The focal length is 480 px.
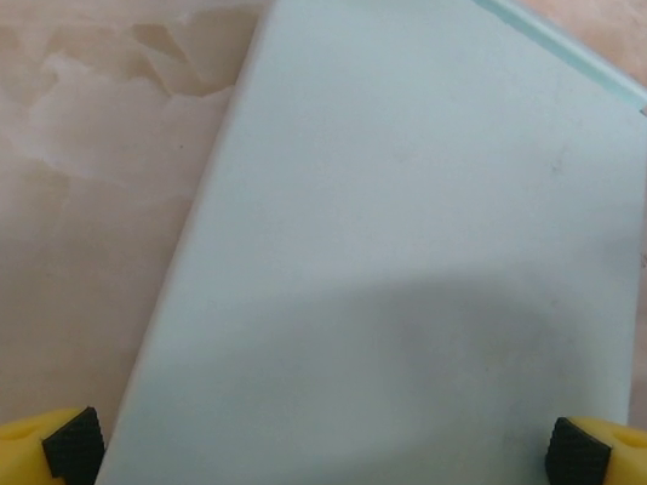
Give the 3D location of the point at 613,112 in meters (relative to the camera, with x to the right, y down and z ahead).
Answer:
(0.072, -0.032, 0.119)

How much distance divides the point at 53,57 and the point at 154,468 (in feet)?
0.339

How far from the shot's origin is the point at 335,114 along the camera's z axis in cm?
9.2

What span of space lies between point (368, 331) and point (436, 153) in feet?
0.129

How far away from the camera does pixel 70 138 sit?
11.7 cm

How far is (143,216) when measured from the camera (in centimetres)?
12.0

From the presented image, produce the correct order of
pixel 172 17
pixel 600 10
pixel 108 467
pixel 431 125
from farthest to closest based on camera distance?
pixel 600 10 > pixel 172 17 > pixel 431 125 > pixel 108 467

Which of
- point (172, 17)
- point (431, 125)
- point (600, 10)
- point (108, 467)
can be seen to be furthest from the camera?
point (600, 10)

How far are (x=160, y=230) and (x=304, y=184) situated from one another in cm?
5.1

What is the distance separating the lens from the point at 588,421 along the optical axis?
0.085 metres

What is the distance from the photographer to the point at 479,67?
0.347ft

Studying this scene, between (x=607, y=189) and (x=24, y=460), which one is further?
(x=607, y=189)

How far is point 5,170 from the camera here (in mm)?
111

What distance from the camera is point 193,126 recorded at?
0.421 feet

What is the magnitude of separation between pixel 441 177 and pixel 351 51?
0.100 ft

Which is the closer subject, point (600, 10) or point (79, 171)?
point (79, 171)

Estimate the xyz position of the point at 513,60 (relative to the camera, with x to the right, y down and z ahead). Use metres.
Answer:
(0.043, -0.041, 0.110)

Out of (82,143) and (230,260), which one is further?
(82,143)

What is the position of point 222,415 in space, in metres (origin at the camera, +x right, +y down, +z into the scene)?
(-0.016, 0.027, 0.073)

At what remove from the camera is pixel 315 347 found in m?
0.081

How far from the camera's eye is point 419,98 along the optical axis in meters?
0.099

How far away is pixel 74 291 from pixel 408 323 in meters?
0.078

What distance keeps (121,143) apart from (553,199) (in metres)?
0.105
